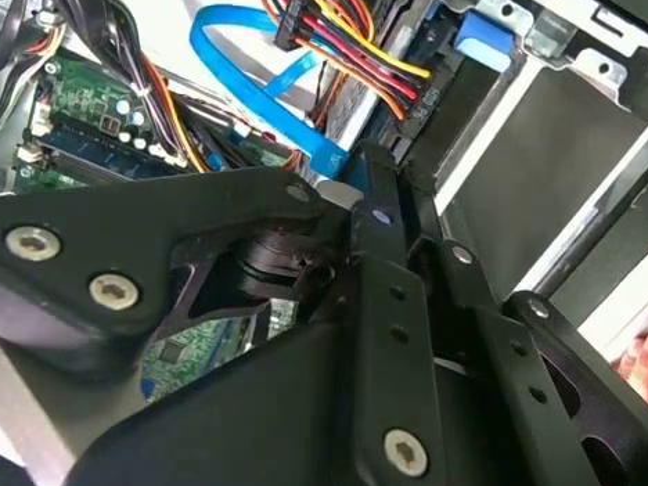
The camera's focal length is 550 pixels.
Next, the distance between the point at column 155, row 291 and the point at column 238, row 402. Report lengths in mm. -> 18 millimeters
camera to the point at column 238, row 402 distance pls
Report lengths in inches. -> 2.7 inches
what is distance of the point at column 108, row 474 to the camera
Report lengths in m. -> 0.056 meters
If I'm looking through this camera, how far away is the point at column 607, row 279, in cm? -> 18.2 centimeters
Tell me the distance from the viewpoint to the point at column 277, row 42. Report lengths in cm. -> 17.1 centimeters
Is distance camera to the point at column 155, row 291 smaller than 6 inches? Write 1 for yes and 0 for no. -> 1
